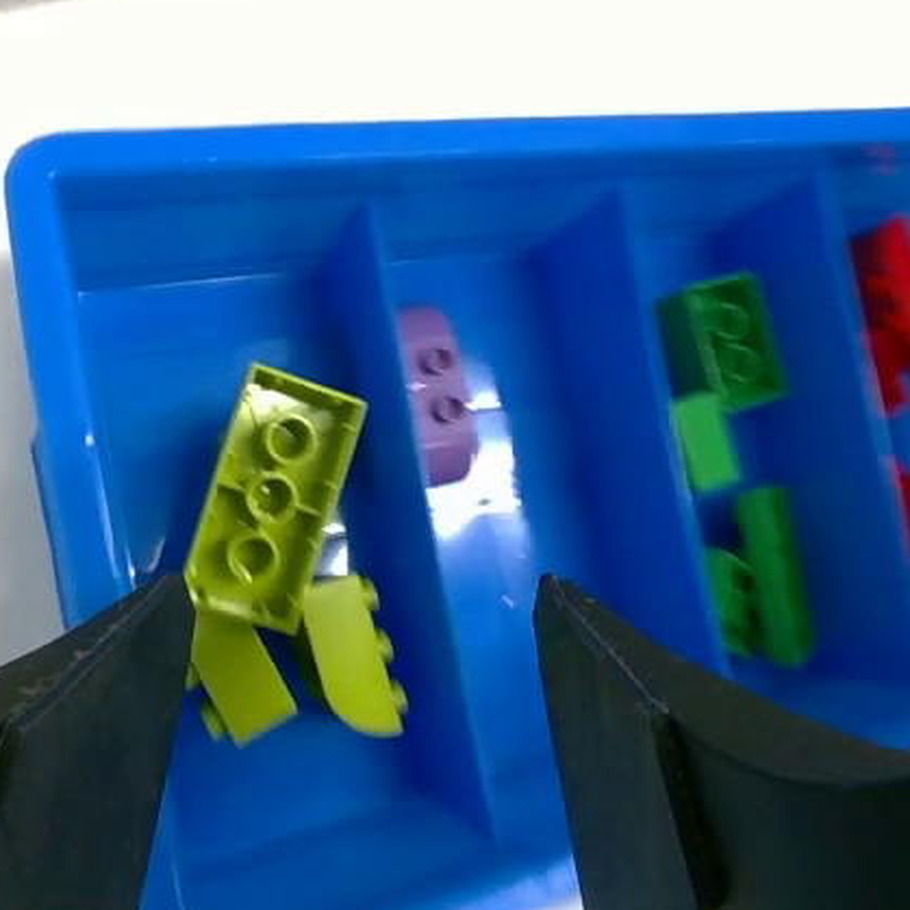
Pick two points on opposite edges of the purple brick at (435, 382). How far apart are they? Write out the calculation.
Physical size: about 5.7 cm
Edge pixels: (421, 307), (455, 480)
Size in pixels = sqrt((455 - 421)^2 + (480 - 307)^2) = 176 px
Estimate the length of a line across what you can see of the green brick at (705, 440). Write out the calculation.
Physical size: about 3.3 cm
Edge pixels: (693, 396), (718, 488)
Size in pixels = sqrt((718 - 693)^2 + (488 - 396)^2) = 95 px
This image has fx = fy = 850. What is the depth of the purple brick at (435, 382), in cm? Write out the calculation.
Depth = focal length * physical size / size in pixels = 850 * 5.7 / 176 = 27.5 cm
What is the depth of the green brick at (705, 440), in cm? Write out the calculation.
Depth = focal length * physical size / size in pixels = 850 * 3.3 / 95 = 29.5 cm
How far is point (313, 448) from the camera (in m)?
0.22
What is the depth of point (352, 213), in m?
0.24
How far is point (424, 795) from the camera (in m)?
0.26
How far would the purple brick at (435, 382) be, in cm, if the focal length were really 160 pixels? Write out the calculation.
Depth = focal length * physical size / size in pixels = 160 * 5.7 / 176 = 5.2 cm
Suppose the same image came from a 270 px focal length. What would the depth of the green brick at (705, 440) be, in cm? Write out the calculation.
Depth = focal length * physical size / size in pixels = 270 * 3.3 / 95 = 9.4 cm
